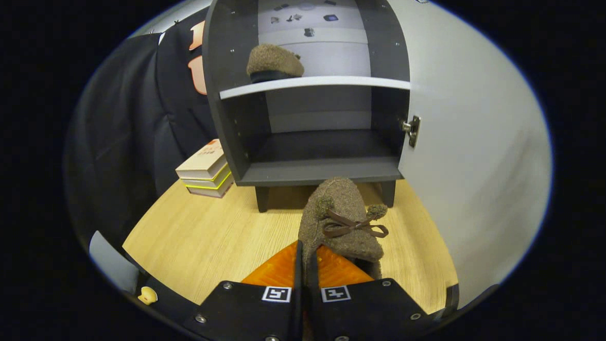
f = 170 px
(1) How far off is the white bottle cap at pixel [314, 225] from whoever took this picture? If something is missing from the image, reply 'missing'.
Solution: missing
(2) At which pixel can you see the dark grey shoe cabinet, and how far away, in inches? If something is missing from the image, reply 'missing'.
Solution: [310, 169], 13 in
(3) What's the range from the camera to the light wooden table at pixel [202, 239]? If something is missing from the image, reply 'missing'.
Solution: 13 in
